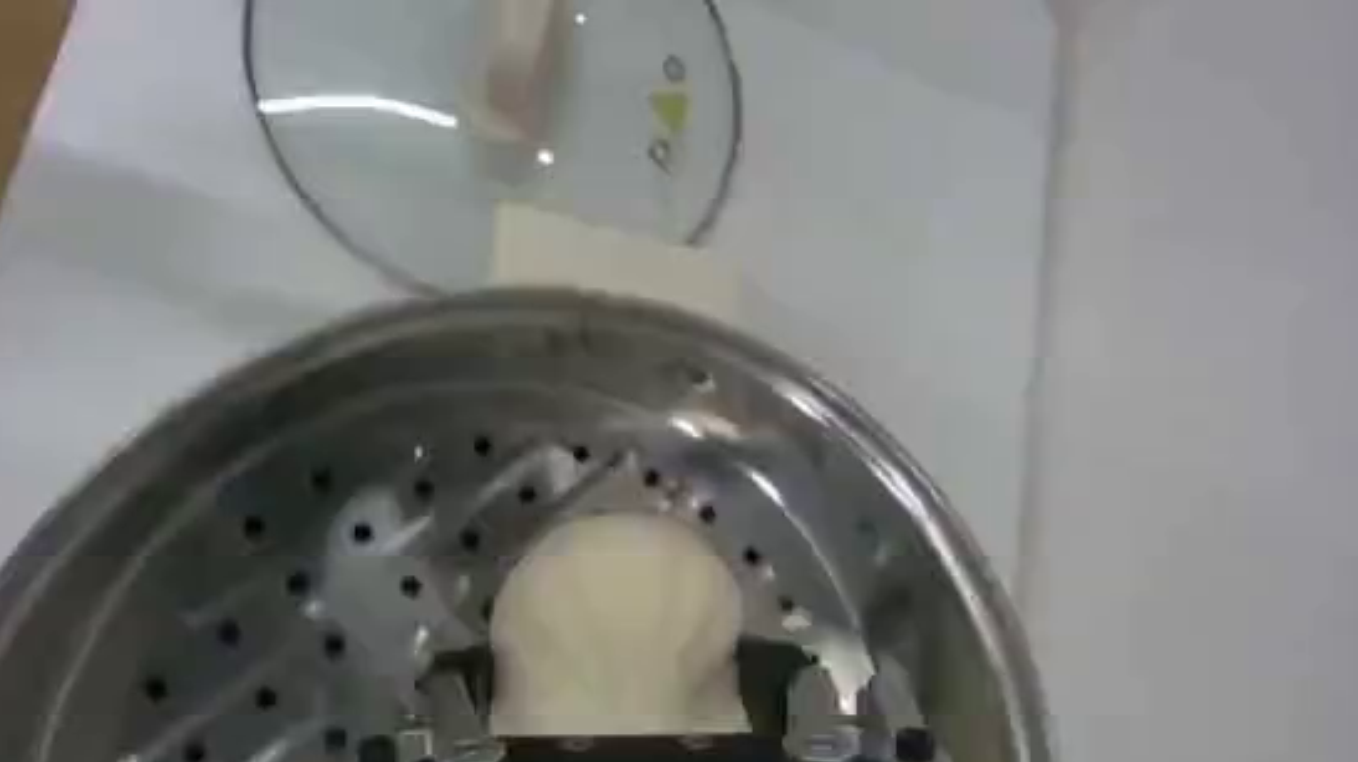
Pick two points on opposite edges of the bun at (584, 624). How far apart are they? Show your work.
Physical span ≈ 6.1 cm
Endpoints: (490, 624), (741, 624)
Span in pixels = 741 − 490 = 251 px
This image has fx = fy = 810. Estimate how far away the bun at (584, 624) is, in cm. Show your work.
Depth = focal length × physical span / span in pixels = 810 × 6.1 / 251 = 19.7 cm
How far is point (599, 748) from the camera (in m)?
0.134
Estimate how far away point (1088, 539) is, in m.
0.467
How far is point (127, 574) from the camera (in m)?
0.230
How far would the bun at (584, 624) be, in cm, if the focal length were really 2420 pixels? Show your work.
Depth = focal length × physical span / span in pixels = 2420 × 6.1 / 251 = 58.8 cm
